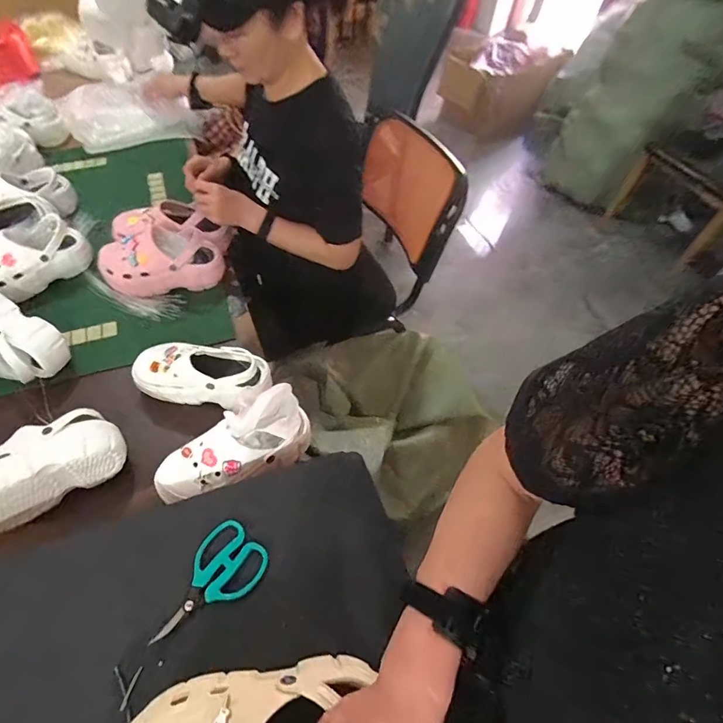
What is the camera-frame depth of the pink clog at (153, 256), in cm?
90.9
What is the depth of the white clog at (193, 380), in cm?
75.5
